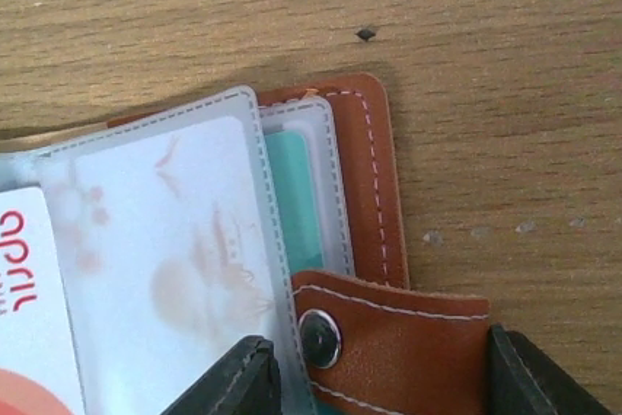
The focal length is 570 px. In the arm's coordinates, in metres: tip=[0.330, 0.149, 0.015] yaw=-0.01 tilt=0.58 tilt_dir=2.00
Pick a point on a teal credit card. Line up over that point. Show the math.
Teal credit card: pixel (294, 185)
Where the gripper would land: (382, 368)
Offset right in the image ≈ -0.015 m
Offset up in the image ≈ 0.031 m
Image right, in the arm's axes = (cos(yaw), sin(yaw)) = (cos(-0.01), sin(-0.01)) = (1.000, -0.010)
Image up, in the arm's axes = (-sin(yaw), cos(yaw)) = (0.010, 1.000)
Move = offset right · image right + offset up · image up = -0.015 · (1.000, -0.010) + 0.031 · (0.010, 1.000) = (-0.015, 0.031) m
New position = tip + move = (0.330, 0.149) + (-0.015, 0.031) = (0.315, 0.180) m
Length of the move = √((-0.015)² + 0.031²) = 0.034 m
Lined up before the move (within 0.02 m)? 0.034 ≥ 0.02, so no
